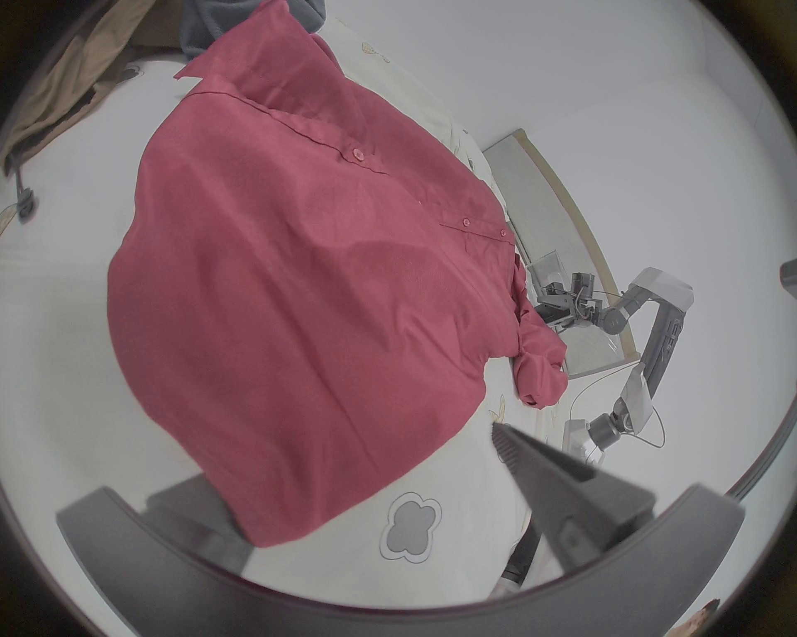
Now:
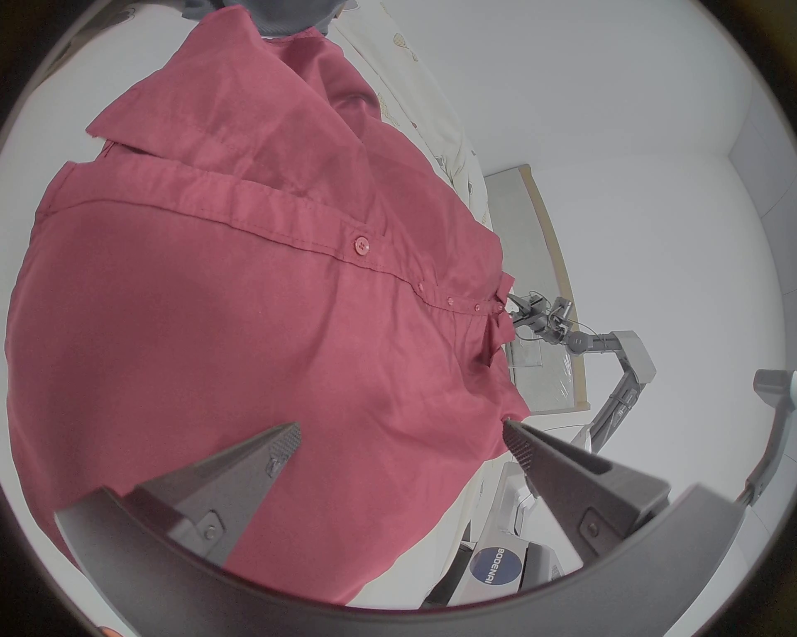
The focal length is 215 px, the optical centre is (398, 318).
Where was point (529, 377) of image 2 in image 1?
[574, 338]
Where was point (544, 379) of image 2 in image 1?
[589, 336]
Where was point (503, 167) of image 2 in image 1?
[498, 138]
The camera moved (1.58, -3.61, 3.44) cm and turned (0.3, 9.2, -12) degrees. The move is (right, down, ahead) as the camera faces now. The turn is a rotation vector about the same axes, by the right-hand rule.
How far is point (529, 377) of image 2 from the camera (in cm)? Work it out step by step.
Match in image 1: (574, 338)
Lens distortion: too large to triangulate
Estimated depth ≈ 101.2 cm
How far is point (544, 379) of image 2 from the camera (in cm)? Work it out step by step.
Match in image 1: (589, 336)
Lens distortion: too large to triangulate
Estimated depth ≈ 97.1 cm
